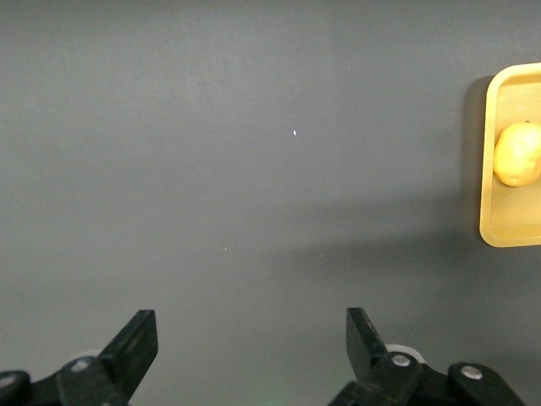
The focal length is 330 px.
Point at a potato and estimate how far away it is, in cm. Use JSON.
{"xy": [517, 154], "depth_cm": 44.9}
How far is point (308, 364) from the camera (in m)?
0.582
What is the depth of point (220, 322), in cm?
57.0
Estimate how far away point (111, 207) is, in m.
0.531
